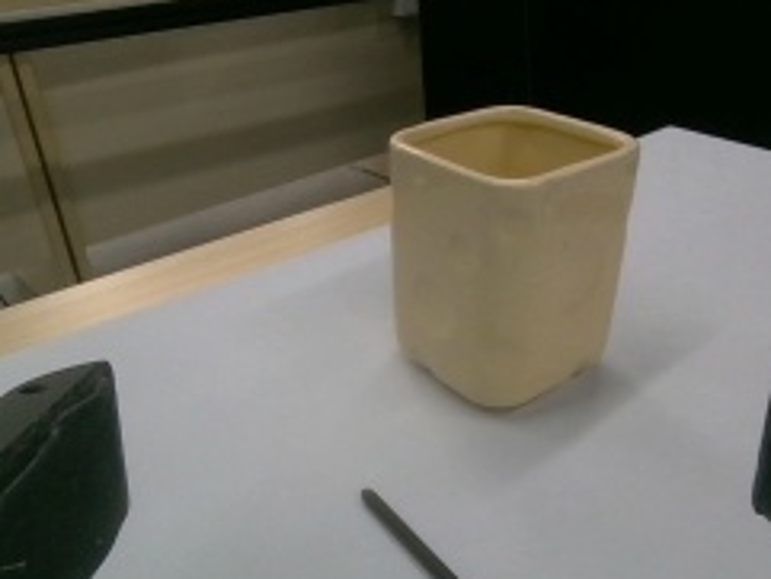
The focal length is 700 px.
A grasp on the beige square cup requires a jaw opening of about 96 mm.
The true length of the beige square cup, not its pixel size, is 137 mm.
